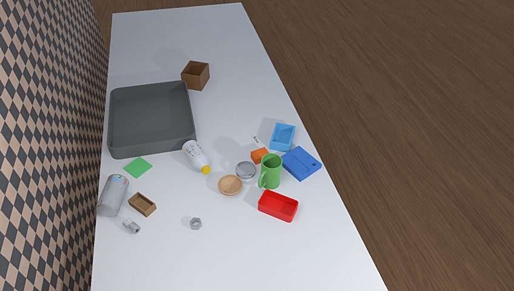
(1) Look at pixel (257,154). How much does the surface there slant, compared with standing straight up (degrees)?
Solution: About 90°
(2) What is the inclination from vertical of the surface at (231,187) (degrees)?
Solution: About 89°
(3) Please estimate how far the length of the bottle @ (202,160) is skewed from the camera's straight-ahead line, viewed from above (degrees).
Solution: About 34°
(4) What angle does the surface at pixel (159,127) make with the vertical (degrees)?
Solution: About 90°
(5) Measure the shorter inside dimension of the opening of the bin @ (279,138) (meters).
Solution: About 0.061 m
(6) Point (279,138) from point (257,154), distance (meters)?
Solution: About 0.134 m
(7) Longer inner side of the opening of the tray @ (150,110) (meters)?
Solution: About 0.345 m
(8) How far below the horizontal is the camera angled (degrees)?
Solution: About 45°
